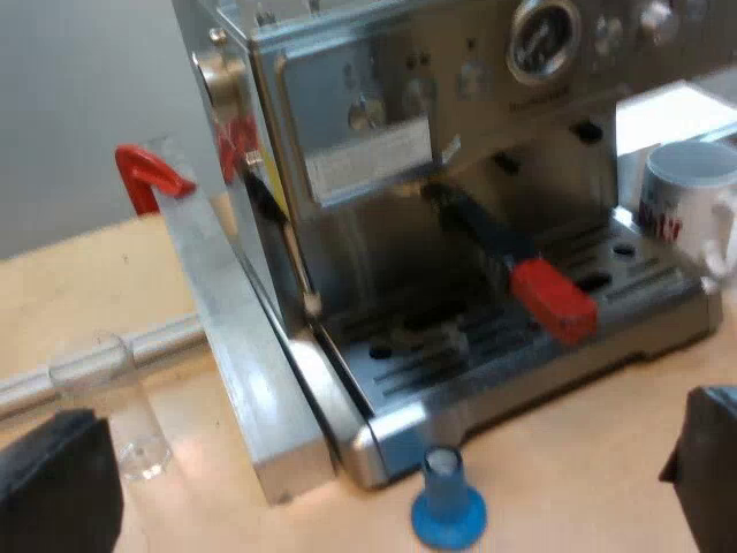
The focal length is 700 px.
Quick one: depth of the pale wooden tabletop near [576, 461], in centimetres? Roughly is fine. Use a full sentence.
Looking through the camera, the pale wooden tabletop near [576, 461] is about 49 cm away.
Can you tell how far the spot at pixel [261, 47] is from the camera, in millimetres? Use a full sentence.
Looking through the camera, the spot at pixel [261, 47] is about 312 mm away.
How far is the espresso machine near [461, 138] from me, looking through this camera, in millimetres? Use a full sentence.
The camera sees the espresso machine near [461, 138] at a depth of 384 mm.
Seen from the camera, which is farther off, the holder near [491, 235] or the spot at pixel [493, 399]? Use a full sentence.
In this photo, of the holder near [491, 235] and the spot at pixel [493, 399], the more distant one is the spot at pixel [493, 399].
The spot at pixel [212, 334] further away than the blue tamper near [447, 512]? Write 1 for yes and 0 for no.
1
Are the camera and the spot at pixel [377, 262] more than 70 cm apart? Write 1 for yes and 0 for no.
0
